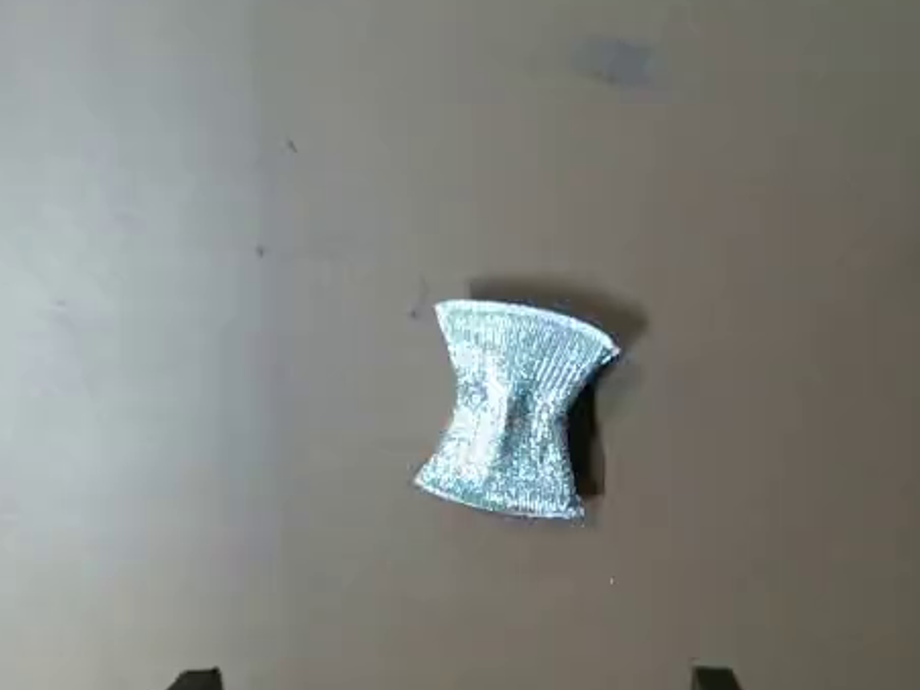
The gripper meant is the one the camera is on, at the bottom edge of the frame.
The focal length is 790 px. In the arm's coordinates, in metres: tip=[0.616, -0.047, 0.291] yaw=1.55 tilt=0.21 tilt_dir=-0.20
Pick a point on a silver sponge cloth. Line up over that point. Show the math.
Silver sponge cloth: pixel (513, 414)
Where the gripper would land: (511, 347)
Error right in the picture: about 0.001 m
Error up in the picture: about -0.036 m
Picture right, in the arm's axes = (cos(yaw), sin(yaw)) = (cos(1.55), sin(1.55)) = (0.021, 1.000)
Picture up, in the arm's axes = (-sin(yaw), cos(yaw)) = (-1.000, 0.021)
Move = error right * picture right + error up * picture up = 0.001 * (0.021, 1.000) + (-0.036) * (-1.000, 0.021) = (0.036, 0.000) m
Target = tip + move = (0.616, -0.047) + (0.036, 0.000) = (0.652, -0.047) m
Length of the move = sqrt(0.036^2 + 0.000^2) = 0.036 m
Lined up before moving (within 0.02 m)? 0.036 >= 0.02, so no
